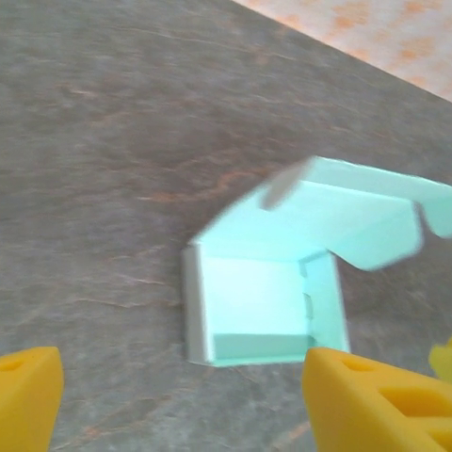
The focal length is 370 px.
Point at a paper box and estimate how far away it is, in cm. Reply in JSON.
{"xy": [264, 298], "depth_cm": 37.8}
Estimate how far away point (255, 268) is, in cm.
38.5
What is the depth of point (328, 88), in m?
0.531
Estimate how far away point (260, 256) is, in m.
0.377
